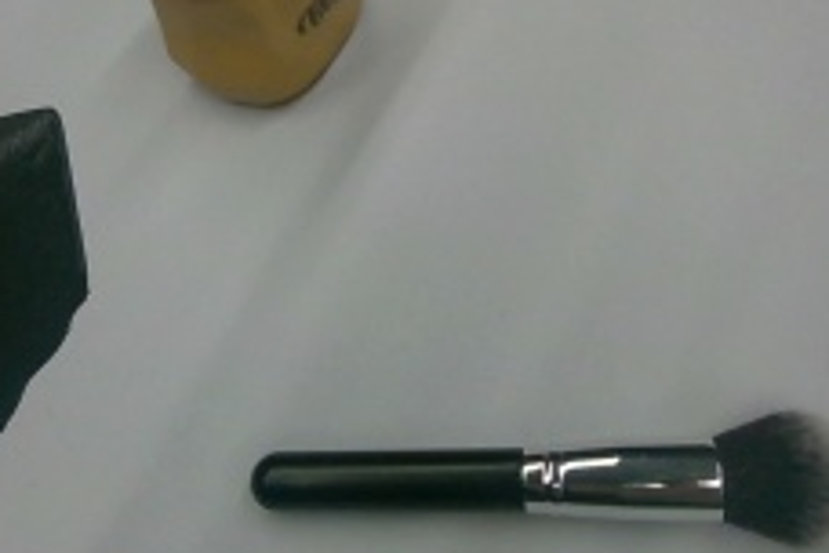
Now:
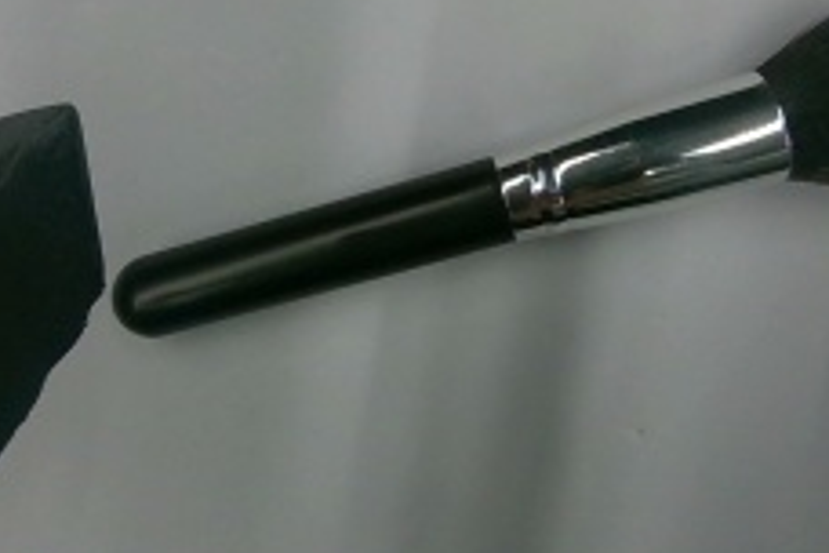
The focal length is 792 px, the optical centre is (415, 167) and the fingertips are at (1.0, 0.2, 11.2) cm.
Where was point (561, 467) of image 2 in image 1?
out of view
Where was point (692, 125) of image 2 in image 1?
[660, 460]
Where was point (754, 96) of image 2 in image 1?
[708, 452]
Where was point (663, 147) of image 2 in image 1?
[639, 470]
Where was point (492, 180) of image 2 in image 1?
[518, 461]
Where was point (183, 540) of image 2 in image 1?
out of view
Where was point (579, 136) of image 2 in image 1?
[583, 448]
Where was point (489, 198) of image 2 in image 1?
[512, 472]
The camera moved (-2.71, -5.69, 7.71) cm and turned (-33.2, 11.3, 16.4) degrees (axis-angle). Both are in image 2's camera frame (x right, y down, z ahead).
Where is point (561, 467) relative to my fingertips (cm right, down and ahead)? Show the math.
In image 1: out of view, so can't triangulate
Depth by eye ≈ 16.1 cm
Right of the camera = (x − centre x) × depth / focal length = (561 − 415) × 16.1 / 792 = 3.0 cm
Down from the camera = (y − centre y) × depth / focal length = (467 − 167) × 16.1 / 792 = 6.1 cm
Offset = (right, down, depth) − fingertips = (3.0, 6.1, 16.1) − (1.0, 0.2, 11.2) = (2.0, 5.9, 4.9) cm
Would the fingertips close on that exact spot? no
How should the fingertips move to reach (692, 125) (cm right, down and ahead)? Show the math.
In image 1: (660, 460)
Lens distortion: small
Without the rotation = (660, 460) rotated by (33.2, -11.3, -16.4) degrees = (495, -67)
Parallax in x = 495 − 692 = -197 px
Pixels from centre = 495 − 415 = 80 px
Depth = (focal length × move right − pixels from centre × move ahead) / parallax = (792 × (-2.71) − 80 × 7.71) / (-197) = (-2146.32 − 616.8) / (-197) = -2763.12 / (-197) = 14.0 cm
Right of the camera = (x − centre x) × depth / focal length = (692 − 415) × 14.0 / 792 = 4.9 cm
Down from the camera = (y − centre y) × depth / focal length = (125 − 167) × 14.0 / 792 = -0.7 cm
Offset = (right, down, depth) − fingertips = (4.9, -0.7, 14.0) − (1.0, 0.2, 11.2) = (3.9, -0.9, 2.8) cm
Would the fingertips close on that exact spot? no
